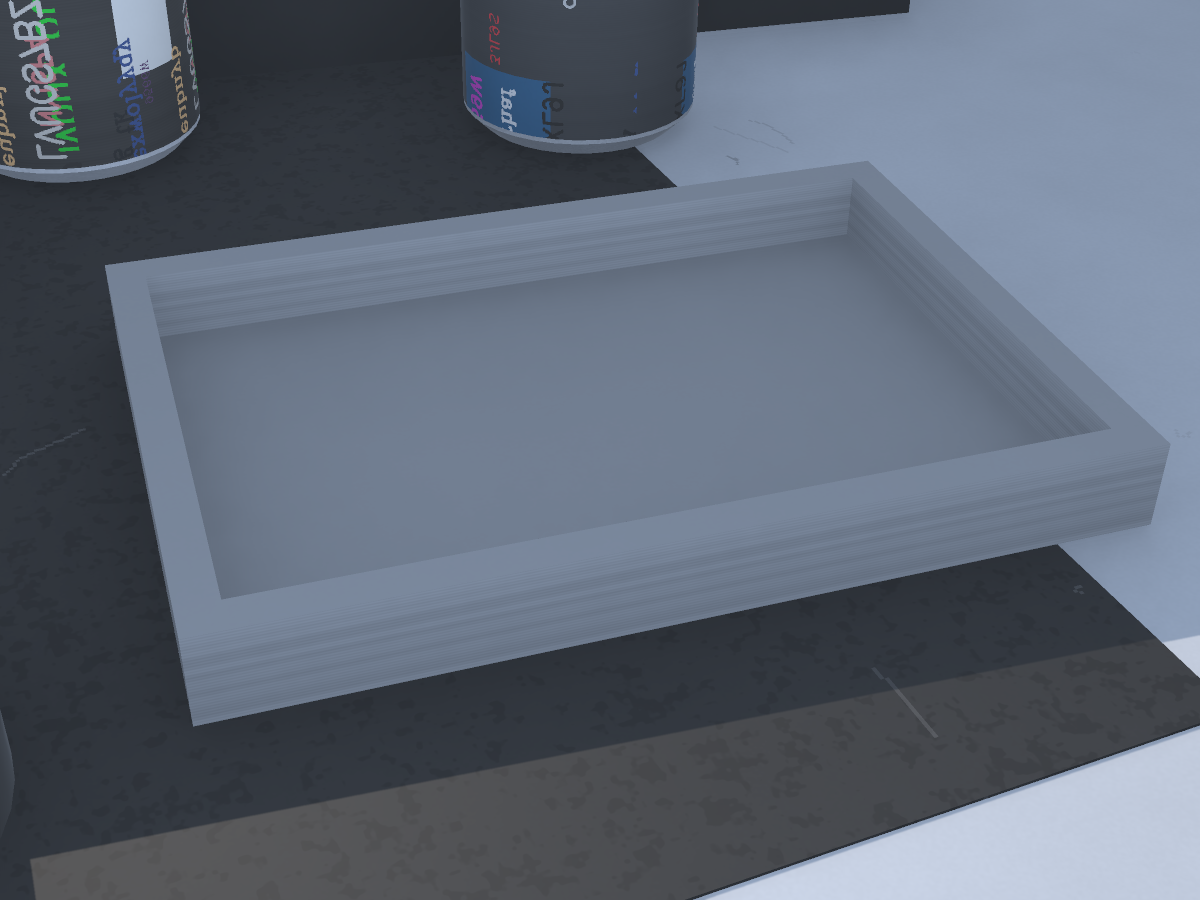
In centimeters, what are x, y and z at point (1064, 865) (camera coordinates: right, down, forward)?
(5.7, 5.1, 20.9)

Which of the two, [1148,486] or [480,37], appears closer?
[1148,486]

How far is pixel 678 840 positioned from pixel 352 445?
0.313 feet

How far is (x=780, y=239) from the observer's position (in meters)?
0.33

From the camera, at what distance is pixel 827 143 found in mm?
383

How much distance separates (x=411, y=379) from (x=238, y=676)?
82 mm

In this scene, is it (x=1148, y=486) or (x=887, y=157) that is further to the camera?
(x=887, y=157)

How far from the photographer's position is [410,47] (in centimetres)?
41.7

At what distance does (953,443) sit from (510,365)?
0.08 meters

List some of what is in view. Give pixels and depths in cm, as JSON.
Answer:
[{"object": "tray", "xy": [589, 425], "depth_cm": 28.1}]

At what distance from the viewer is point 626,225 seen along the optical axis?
32.1 cm

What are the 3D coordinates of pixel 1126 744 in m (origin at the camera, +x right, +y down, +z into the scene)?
(0.070, 0.039, 0.226)

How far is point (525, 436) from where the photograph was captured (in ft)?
0.91

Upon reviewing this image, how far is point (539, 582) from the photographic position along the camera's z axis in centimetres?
23.2

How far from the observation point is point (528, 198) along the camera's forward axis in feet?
1.17

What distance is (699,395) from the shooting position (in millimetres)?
289

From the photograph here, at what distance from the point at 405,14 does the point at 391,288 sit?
0.412 ft

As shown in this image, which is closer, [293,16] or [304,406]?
[304,406]
